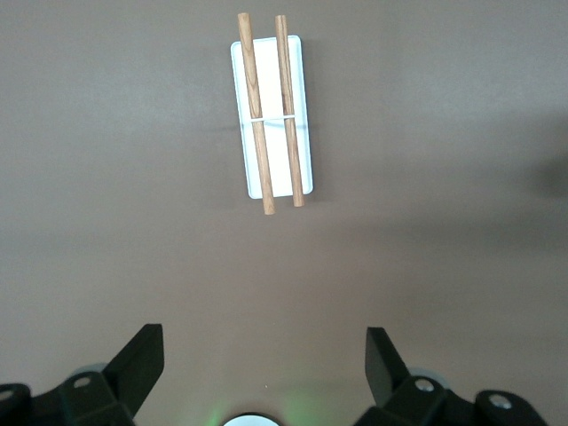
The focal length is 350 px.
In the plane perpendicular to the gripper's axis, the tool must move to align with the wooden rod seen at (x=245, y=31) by 3.8 cm left and 25.6 cm up.
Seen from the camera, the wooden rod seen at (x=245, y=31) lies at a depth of 39.7 cm.
